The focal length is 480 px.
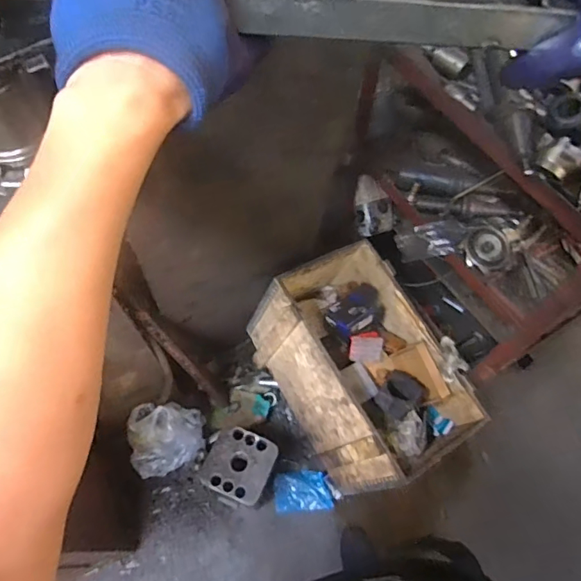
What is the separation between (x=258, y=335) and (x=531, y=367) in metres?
0.81

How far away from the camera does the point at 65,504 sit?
23.5 cm

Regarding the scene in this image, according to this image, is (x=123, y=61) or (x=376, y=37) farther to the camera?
(x=376, y=37)

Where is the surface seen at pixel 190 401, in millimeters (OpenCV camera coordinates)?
(-285, 318, 1361)

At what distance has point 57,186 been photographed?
0.23 meters

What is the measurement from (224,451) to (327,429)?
275 mm

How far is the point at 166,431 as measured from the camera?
4.158ft

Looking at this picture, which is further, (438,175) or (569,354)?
(569,354)

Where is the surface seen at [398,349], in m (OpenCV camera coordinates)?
(0.274, 0.149, 1.208)

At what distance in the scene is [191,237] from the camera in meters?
0.90

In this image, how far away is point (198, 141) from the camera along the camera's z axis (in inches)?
28.17

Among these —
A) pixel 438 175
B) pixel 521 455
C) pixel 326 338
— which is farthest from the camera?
pixel 521 455

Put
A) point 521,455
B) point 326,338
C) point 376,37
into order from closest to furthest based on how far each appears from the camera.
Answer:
point 376,37 → point 326,338 → point 521,455

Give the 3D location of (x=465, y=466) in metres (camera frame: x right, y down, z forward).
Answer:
(0.500, 0.502, 1.358)

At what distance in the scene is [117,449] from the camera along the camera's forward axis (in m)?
1.29

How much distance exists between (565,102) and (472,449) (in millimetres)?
1014

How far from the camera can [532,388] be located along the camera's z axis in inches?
54.78

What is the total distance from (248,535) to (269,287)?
2.165 feet

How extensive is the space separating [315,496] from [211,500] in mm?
283

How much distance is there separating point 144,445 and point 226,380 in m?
0.30

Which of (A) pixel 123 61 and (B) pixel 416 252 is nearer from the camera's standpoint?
(A) pixel 123 61

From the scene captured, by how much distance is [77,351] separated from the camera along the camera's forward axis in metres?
0.23

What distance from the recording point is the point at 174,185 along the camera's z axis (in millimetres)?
767
